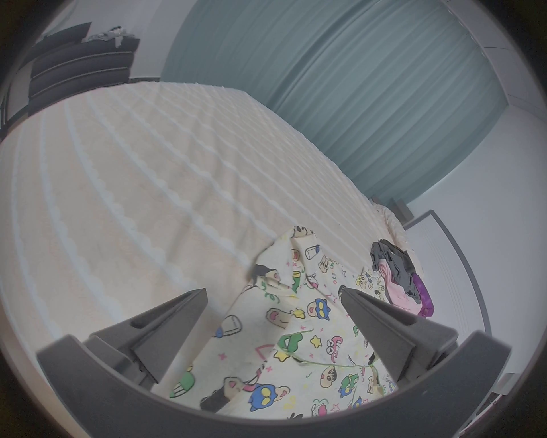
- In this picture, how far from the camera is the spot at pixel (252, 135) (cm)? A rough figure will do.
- 48cm
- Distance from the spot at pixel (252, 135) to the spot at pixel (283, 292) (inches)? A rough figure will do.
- 20in
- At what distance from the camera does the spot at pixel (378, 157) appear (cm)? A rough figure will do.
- 117cm
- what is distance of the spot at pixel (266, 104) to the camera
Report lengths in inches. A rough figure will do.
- 46in
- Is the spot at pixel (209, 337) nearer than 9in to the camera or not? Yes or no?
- Yes
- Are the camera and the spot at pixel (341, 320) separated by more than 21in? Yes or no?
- No
